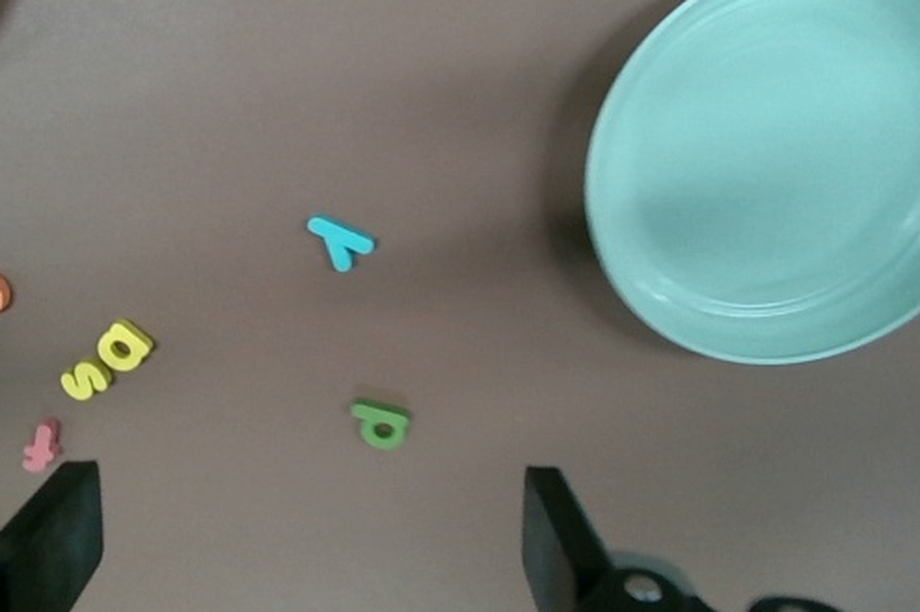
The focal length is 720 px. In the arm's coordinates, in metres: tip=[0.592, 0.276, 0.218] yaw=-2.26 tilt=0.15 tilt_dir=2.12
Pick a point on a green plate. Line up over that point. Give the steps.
Green plate: pixel (781, 153)
Going straight down, the gripper lands at: (362, 225)
Gap right in the picture ≈ 0.206 m
Gap up in the picture ≈ 0.039 m
Picture right, in the arm's axes = (cos(yaw), sin(yaw)) = (cos(-2.26), sin(-2.26)) = (-0.636, -0.772)
Picture up, in the arm's axes = (-sin(yaw), cos(yaw)) = (0.772, -0.636)
Move = gap right × picture right + gap up × picture up = 0.206 × (-0.636, -0.772) + 0.039 × (0.772, -0.636) = (-0.101, -0.184) m
Goal = tip + move = (0.592, 0.276) + (-0.101, -0.184) = (0.491, 0.092) m
Length of the move = √((-0.101)² + (-0.184)²) = 0.210 m
Lined up before the move (within 0.02 m)? 0.210 ≥ 0.02, so no
